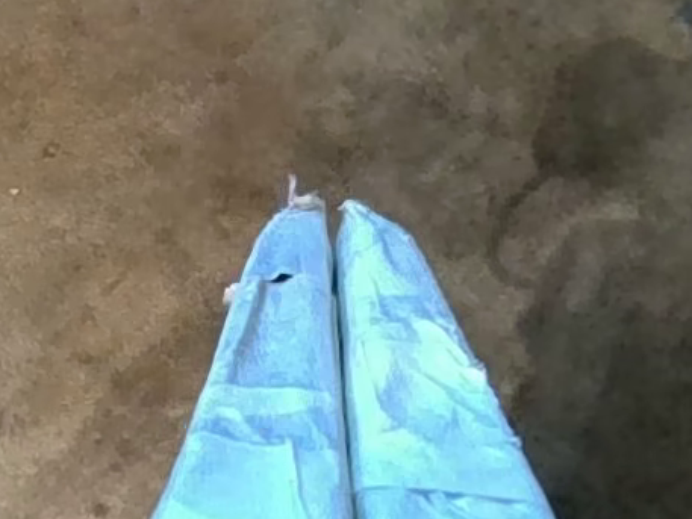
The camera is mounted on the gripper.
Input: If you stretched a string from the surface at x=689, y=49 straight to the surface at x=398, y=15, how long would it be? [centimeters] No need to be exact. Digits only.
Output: 17
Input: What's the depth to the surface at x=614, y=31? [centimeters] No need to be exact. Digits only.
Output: 58
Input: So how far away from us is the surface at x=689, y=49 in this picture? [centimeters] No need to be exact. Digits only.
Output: 58
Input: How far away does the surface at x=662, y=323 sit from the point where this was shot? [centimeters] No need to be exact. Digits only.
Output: 59
